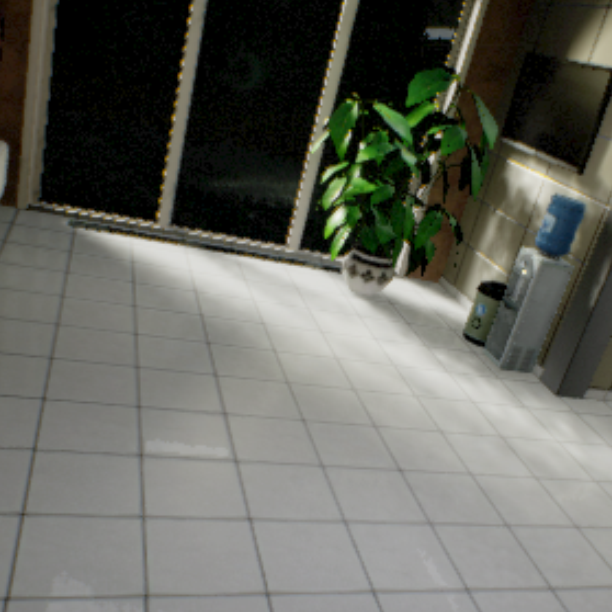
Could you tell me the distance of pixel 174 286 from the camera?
611cm

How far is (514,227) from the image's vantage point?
22.8ft

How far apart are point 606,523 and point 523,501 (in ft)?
1.81

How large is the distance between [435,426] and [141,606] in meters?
2.58

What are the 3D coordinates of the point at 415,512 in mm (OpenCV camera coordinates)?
(623, 1156, 3773)

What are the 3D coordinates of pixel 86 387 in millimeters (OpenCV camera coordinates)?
(-1257, 498, 4253)

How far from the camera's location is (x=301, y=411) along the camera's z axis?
180 inches

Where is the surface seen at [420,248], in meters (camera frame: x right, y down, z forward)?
(1.23, -0.57, 7.30)

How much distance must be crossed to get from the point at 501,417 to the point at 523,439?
305mm

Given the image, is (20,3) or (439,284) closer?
(20,3)

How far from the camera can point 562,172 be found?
6320 mm

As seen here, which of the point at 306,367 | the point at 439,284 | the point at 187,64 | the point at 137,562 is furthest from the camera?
the point at 439,284

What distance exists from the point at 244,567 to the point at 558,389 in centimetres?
371

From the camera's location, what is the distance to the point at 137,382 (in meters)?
4.43

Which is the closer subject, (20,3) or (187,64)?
(20,3)

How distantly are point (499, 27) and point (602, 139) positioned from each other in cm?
210

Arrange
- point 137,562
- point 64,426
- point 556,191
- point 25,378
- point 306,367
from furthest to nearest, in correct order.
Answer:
1. point 556,191
2. point 306,367
3. point 25,378
4. point 64,426
5. point 137,562

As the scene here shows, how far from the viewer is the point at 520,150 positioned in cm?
705

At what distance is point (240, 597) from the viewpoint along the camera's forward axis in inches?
115

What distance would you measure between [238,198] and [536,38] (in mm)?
3442

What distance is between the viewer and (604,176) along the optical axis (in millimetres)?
5755

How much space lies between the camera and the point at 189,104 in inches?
280
